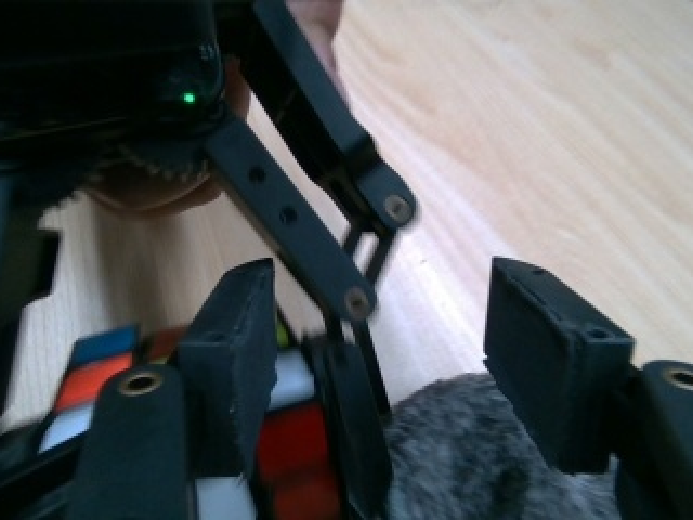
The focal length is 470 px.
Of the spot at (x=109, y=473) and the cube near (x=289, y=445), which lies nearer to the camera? Weighing the spot at (x=109, y=473) against the cube near (x=289, y=445) for camera distance, the nearer is the spot at (x=109, y=473).
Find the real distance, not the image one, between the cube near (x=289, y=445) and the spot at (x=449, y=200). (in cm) Going straight from the cube near (x=289, y=445) to the spot at (x=449, y=200) covers 18.5 centimetres.
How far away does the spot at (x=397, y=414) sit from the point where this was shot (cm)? The distance between the lens and the spot at (x=397, y=414) is 14.9 centimetres.
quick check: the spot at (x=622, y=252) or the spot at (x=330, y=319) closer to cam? Between the spot at (x=622, y=252) and the spot at (x=330, y=319), the one that comes first in depth is the spot at (x=330, y=319).
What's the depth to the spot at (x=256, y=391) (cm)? The spot at (x=256, y=391) is at a depth of 8.7 centimetres.
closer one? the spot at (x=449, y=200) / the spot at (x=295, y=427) Of the spot at (x=449, y=200) and the spot at (x=295, y=427), nearest the camera position is the spot at (x=295, y=427).
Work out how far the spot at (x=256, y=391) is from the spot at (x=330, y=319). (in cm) Measured in 3D, the distance from the spot at (x=256, y=391) to the spot at (x=330, y=319) is 2.0 centimetres.
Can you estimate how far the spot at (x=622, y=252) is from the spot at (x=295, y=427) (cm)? The actual distance between the spot at (x=295, y=427) and the spot at (x=622, y=252) is close to 22.3 centimetres.
